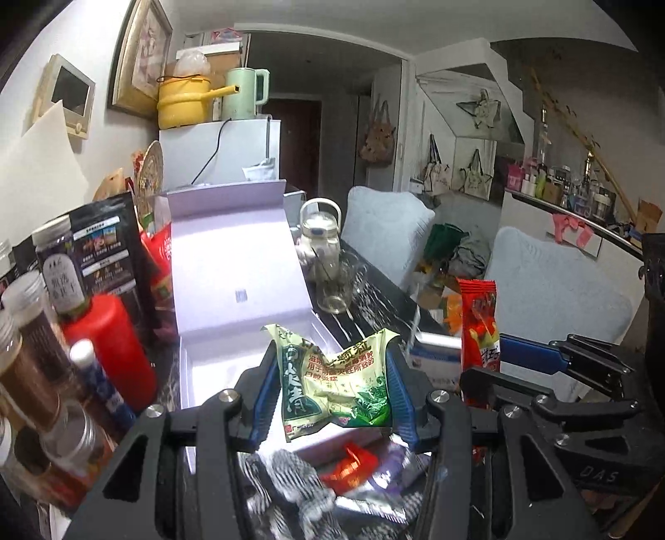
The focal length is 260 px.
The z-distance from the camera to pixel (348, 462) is 21.7 cm.
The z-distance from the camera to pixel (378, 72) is 182.0 cm.
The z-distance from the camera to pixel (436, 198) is 205.4 cm.
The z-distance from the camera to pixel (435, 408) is 7.1 cm.
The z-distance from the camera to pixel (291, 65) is 187.1 cm.
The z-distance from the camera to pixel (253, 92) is 80.3 cm.
